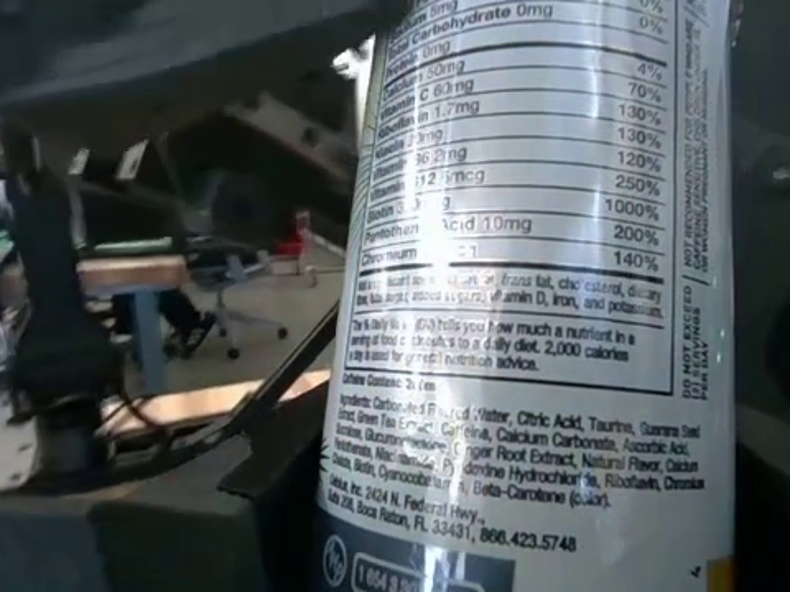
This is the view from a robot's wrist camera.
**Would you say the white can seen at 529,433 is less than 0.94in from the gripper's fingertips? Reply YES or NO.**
NO

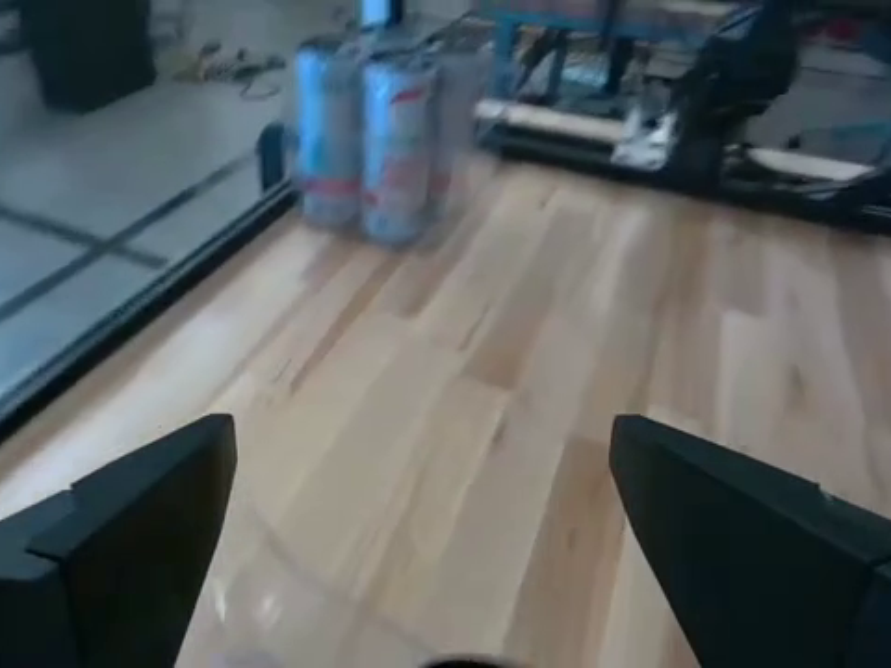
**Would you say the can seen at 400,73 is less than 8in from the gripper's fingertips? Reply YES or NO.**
NO

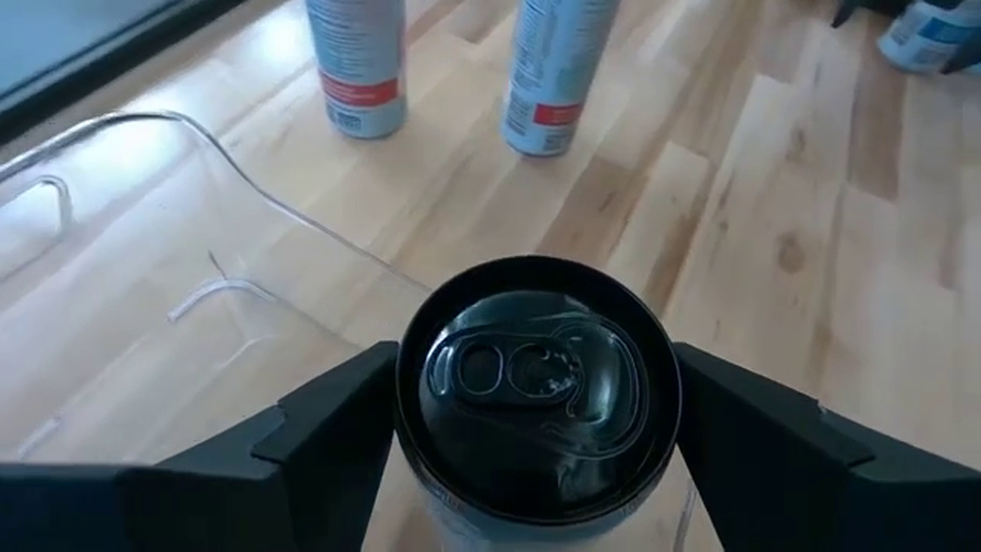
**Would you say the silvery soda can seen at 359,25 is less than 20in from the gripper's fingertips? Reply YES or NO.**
YES

